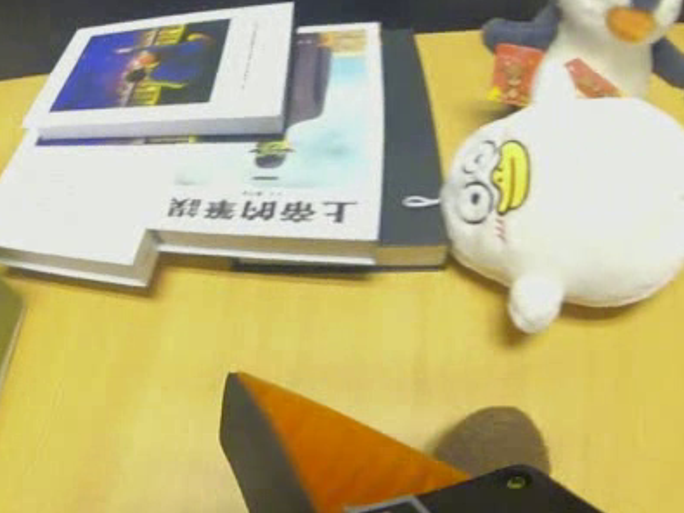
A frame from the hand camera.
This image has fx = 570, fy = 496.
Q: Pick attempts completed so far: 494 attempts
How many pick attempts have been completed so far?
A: So far, 494 attempts have been completed.
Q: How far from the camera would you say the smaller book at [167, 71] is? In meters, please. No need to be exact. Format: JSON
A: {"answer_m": 0.45}
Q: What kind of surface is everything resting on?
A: Everything is resting on a light, yellowish wood-look tabletop.
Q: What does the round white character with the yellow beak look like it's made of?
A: It seems to be made of soft plush fabric.
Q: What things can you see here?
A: Books, plush toys, a rounded brown object
